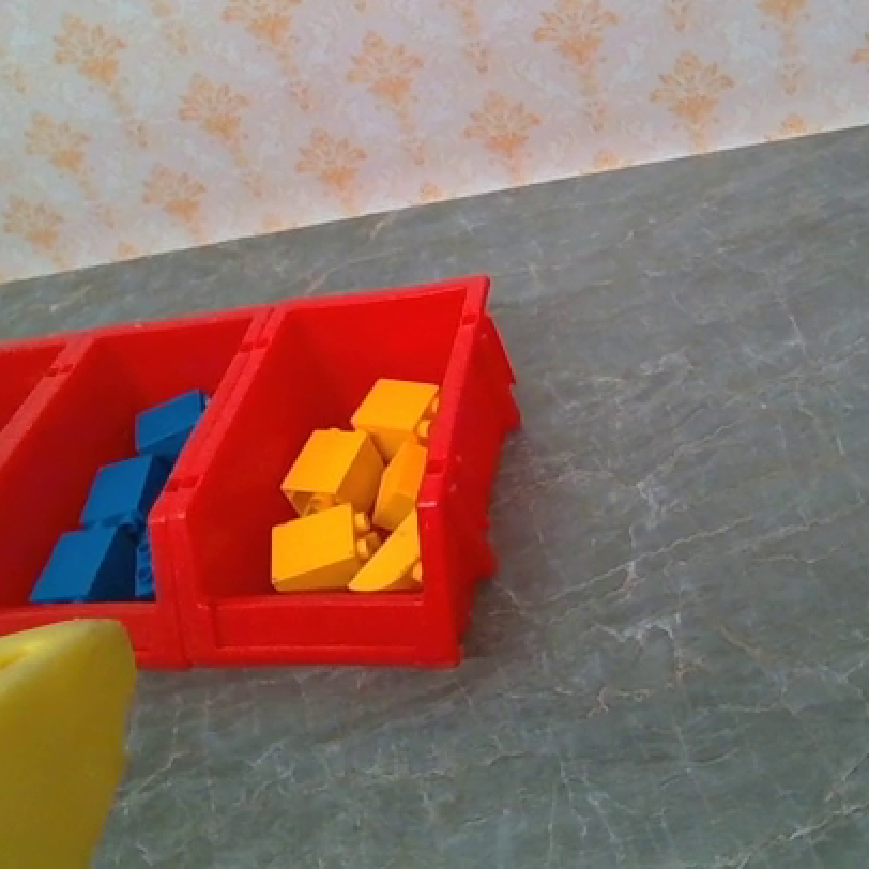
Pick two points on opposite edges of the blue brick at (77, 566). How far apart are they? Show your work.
Physical size ≈ 4.0 cm
Endpoints: (46, 566), (133, 566)
Apparent size = 133 - 46 = 87 px
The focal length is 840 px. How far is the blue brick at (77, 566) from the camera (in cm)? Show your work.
Distance = focal length × physical size / apparent size = 840 × 4.0 / 87 = 38.6 cm
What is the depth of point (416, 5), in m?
0.578
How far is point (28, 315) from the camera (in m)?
0.680
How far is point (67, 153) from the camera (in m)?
0.673
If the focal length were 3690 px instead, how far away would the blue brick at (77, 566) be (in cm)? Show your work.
Distance = focal length × physical size / apparent size = 3690 × 4.0 / 87 = 169.7 cm
